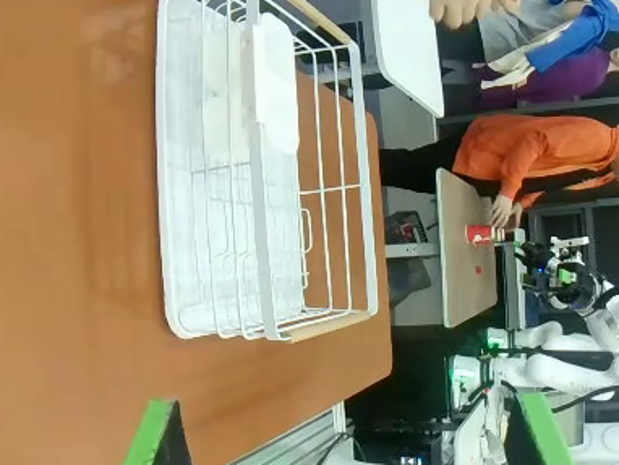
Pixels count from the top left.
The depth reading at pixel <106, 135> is 58.2 centimetres.
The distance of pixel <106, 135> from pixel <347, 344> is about 65.2 centimetres.
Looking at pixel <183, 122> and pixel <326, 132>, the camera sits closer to pixel <183, 122>.
